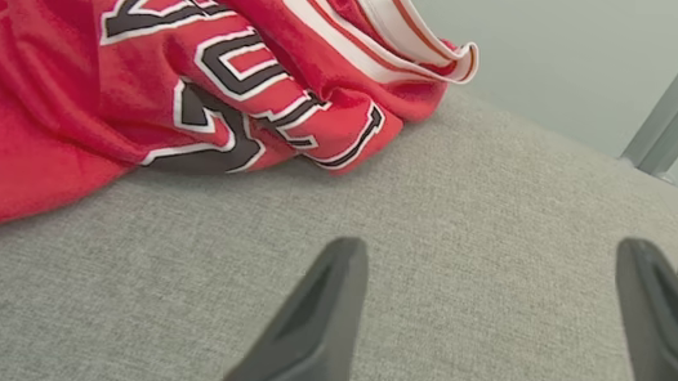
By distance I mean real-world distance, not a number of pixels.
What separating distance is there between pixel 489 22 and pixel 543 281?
490 millimetres

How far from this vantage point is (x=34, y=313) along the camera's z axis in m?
0.216

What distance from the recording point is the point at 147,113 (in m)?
0.253

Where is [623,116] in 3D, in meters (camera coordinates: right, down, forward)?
(0.352, -0.095, 0.739)

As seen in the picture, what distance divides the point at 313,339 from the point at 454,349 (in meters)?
0.174

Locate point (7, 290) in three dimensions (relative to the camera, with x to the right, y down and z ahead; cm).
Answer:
(-10.3, 3.2, 21.9)

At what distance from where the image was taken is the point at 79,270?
0.231 m

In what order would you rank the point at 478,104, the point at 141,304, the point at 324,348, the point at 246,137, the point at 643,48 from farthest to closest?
the point at 643,48 → the point at 478,104 → the point at 246,137 → the point at 141,304 → the point at 324,348

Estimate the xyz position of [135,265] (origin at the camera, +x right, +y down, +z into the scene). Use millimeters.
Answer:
(-70, 27, 238)

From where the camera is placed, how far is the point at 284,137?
27.6cm

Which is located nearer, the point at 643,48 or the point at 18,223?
the point at 18,223

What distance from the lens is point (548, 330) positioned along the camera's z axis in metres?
0.267

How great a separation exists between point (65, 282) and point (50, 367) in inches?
1.29

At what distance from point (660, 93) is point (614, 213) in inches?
16.84

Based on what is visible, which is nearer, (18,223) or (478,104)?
(18,223)

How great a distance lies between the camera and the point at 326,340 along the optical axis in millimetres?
84

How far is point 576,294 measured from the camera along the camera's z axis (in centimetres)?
29.2

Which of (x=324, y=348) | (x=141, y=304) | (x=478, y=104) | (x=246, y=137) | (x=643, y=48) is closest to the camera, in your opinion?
(x=324, y=348)

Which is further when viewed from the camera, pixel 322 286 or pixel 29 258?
pixel 29 258

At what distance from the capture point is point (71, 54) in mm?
256

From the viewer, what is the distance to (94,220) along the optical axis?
0.819ft

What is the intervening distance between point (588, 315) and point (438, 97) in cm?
16.8

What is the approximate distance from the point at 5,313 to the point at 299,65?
15.0cm
